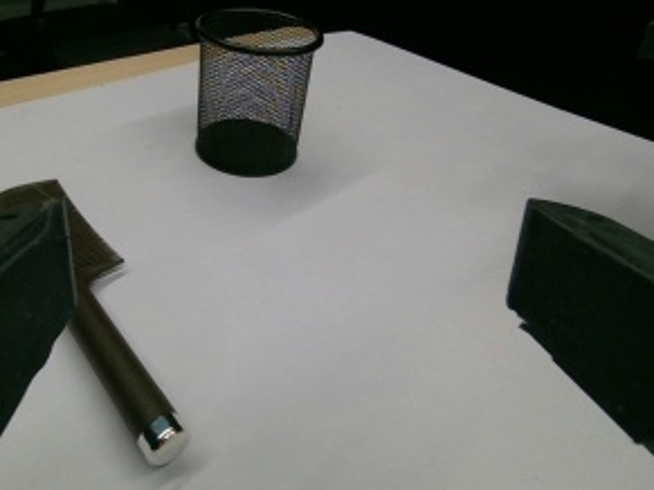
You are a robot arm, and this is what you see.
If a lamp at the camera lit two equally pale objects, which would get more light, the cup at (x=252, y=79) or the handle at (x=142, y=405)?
the handle
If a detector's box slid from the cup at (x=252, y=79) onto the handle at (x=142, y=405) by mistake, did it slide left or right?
left
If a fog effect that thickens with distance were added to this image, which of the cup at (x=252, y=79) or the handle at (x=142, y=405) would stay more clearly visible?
the handle
